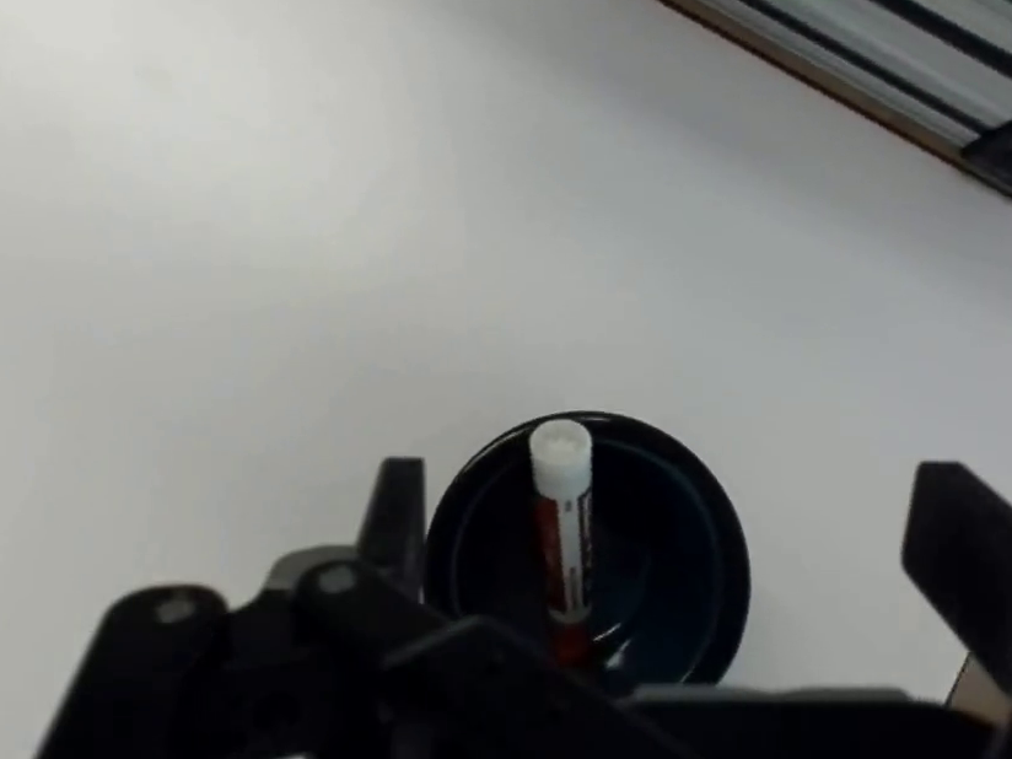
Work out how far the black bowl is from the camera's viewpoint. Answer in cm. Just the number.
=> 32.2
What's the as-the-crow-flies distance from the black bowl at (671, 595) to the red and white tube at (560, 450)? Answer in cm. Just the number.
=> 9.0
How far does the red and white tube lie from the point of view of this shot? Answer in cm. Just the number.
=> 26.6
